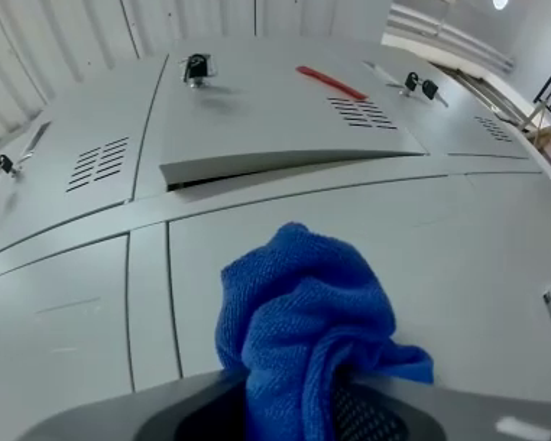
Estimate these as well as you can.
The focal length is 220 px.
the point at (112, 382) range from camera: 3.3 in
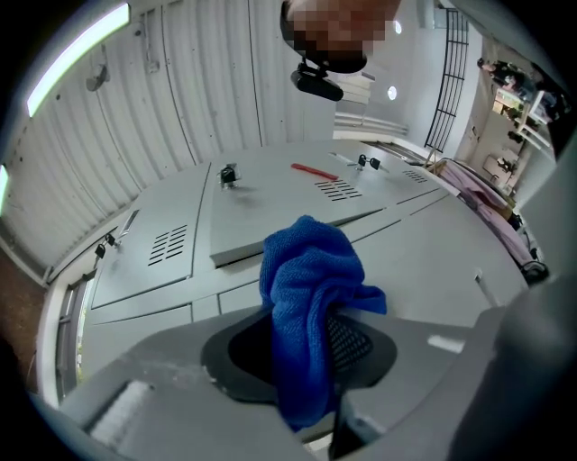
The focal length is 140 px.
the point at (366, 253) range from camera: 5.4 in
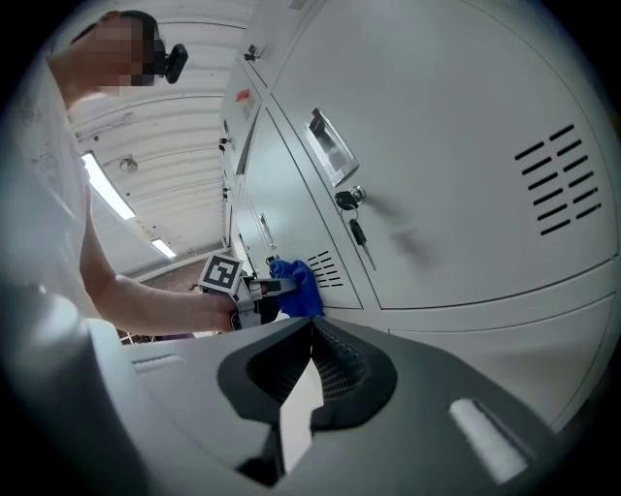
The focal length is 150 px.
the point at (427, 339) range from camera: 5.0 in
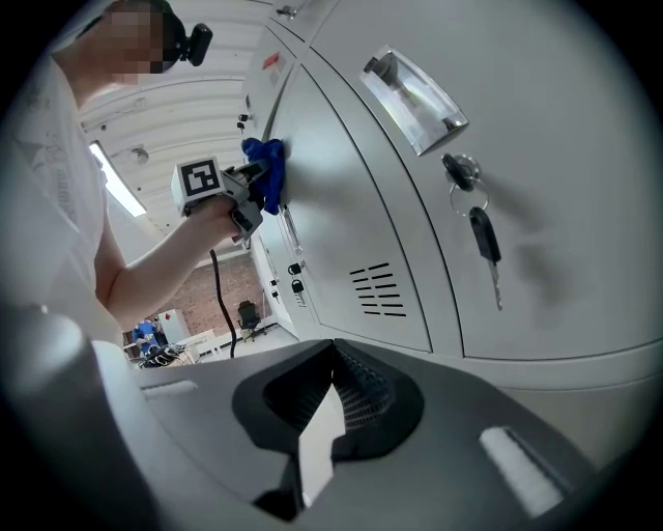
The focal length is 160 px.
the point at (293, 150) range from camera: 8.6 in
